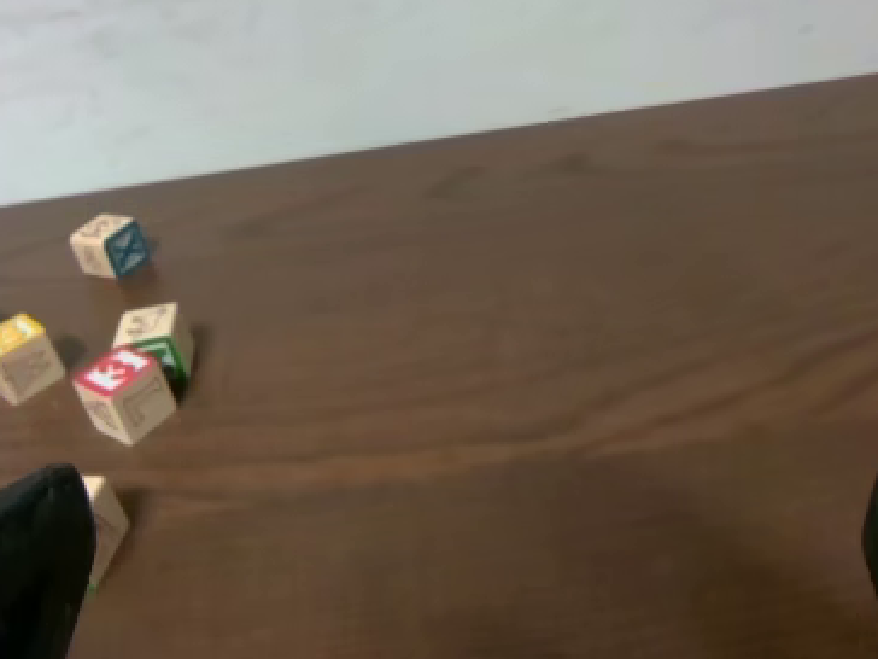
Input: Estimate the width of the blue-faced cube at (x=109, y=245): is it above 2 cm? Return JSON.
Output: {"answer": true}
Input: Robot gripper fingers open to 9 cm: is the ball block at (x=124, y=389) narrow enough to fit between them? Return JSON.
Output: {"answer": true}
Input: For the blue-faced cube at (x=109, y=245) to end up horizontally centred in the image, which way sideways does it need to move? Return JSON.
Output: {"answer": "right"}
Input: The blue-faced cube at (x=109, y=245) doesn't move. Which direction in the frame, up or down, does the ball block at (x=124, y=389) have to travel to reach it? Return JSON.
Output: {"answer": "up"}
Input: State which way the ball block at (x=124, y=389) must move sideways for it to be horizontally centred in the photo. Return JSON.
Output: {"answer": "right"}
